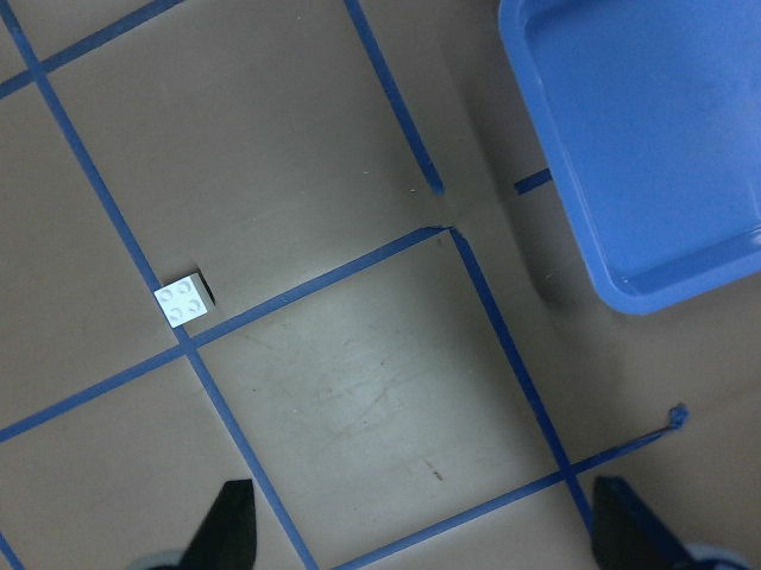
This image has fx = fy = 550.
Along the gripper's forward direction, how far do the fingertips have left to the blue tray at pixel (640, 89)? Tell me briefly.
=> About 0.28 metres, forward only.
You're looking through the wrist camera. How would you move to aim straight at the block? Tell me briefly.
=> Translate 0.18 metres to the left and 0.02 metres up.
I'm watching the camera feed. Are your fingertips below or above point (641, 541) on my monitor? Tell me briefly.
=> The fingertips appear above point (641, 541) in the image.
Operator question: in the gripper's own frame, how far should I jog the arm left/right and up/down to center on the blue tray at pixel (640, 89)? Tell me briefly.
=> Go 0.18 metres to the right and 0.18 metres up.
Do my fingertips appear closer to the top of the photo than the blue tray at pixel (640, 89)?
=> No.
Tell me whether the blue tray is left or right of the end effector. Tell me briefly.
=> Right, no doubt.
